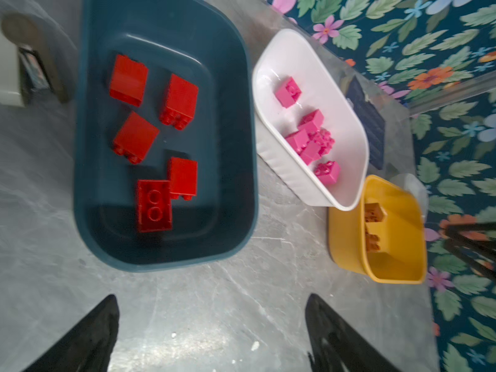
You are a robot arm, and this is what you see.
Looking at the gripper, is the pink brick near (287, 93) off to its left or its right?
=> Confirmed: right.
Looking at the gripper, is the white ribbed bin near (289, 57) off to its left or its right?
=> Confirmed: right.
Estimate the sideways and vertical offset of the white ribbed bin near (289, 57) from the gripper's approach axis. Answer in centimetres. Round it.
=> You'd move 11 centimetres right and 11 centimetres up.
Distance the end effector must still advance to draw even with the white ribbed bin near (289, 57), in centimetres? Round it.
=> I'd say 32 centimetres.
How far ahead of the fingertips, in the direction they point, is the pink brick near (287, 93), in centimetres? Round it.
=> About 30 centimetres.
